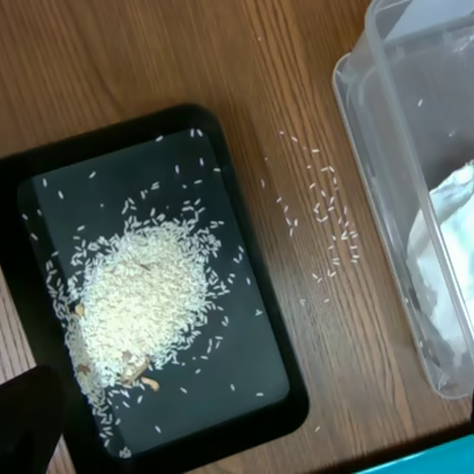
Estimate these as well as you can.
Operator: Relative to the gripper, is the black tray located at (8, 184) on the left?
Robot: yep
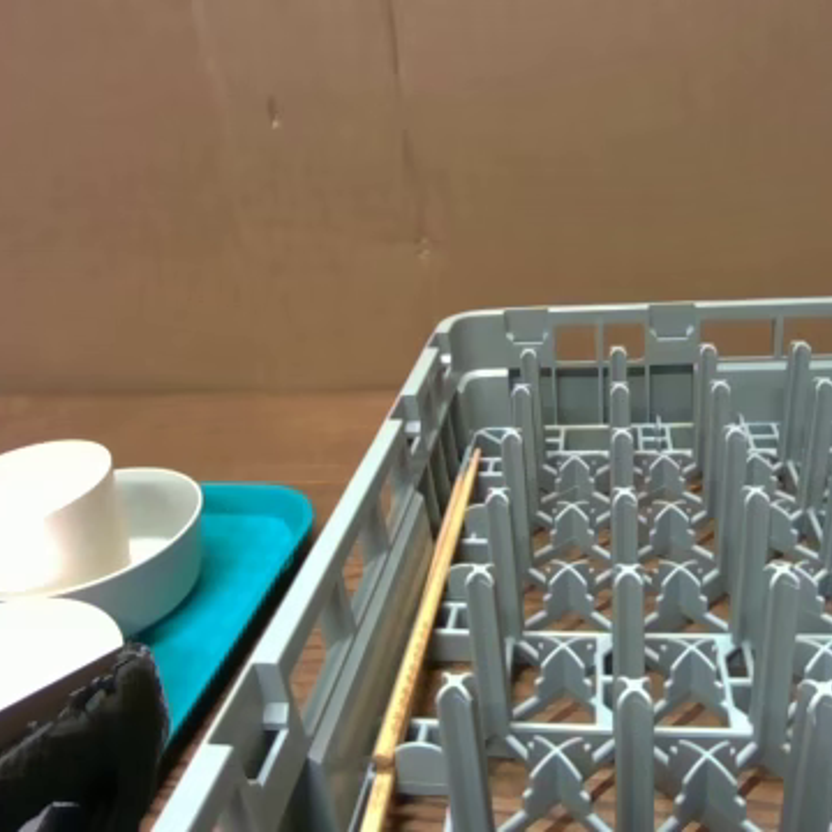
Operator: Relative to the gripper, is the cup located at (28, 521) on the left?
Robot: yep
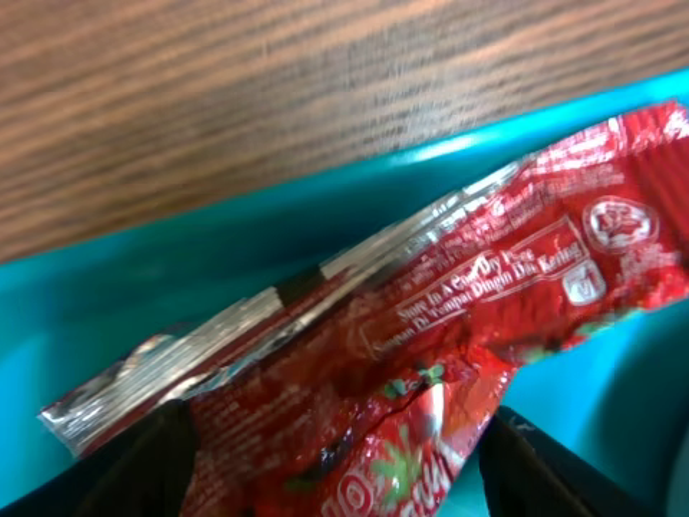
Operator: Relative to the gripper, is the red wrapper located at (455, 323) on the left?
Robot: nope
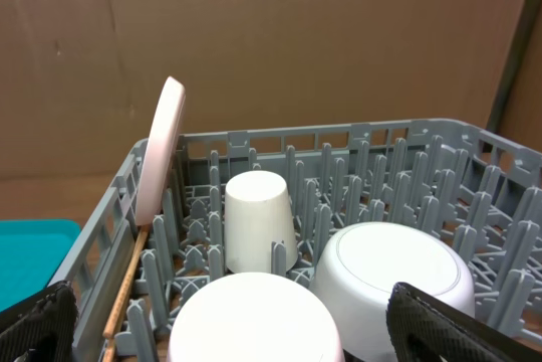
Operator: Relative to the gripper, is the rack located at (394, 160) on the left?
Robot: nope
